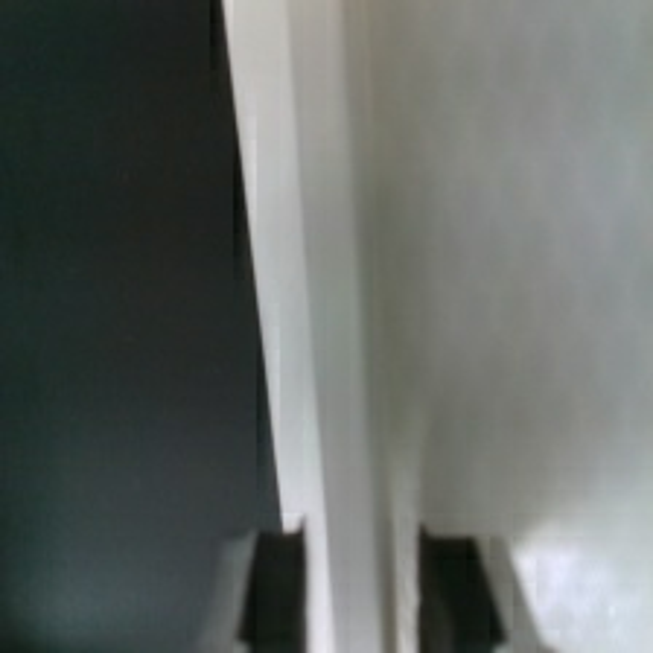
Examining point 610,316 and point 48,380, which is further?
point 48,380

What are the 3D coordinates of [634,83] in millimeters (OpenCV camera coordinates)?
(59, -26, 89)

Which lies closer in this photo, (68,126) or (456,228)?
(456,228)

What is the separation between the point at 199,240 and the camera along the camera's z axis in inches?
5.33

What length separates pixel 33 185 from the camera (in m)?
0.161

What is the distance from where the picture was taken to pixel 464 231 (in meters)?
0.077

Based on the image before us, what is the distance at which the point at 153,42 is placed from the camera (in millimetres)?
131

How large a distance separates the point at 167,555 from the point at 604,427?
13.8cm

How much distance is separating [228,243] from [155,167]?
1.07 inches

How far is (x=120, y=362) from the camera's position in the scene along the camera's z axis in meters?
0.158

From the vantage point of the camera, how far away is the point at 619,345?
3.83 inches

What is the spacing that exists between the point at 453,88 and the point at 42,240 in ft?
0.497

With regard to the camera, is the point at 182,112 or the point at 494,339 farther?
the point at 182,112

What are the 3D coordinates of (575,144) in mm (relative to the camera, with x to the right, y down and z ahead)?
(45, -18, 86)

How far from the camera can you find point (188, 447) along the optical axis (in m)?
0.152

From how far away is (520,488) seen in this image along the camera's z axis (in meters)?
0.080

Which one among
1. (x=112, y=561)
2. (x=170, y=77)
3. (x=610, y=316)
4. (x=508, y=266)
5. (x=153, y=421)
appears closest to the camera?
(x=508, y=266)

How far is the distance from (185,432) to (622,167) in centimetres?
12.7

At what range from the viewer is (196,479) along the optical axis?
0.501ft

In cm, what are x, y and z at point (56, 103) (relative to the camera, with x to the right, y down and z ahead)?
(-8.9, -4.0, 15.0)

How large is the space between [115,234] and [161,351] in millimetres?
26

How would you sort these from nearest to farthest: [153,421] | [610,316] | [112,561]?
[610,316] < [153,421] < [112,561]

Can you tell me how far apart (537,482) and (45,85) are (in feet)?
0.521
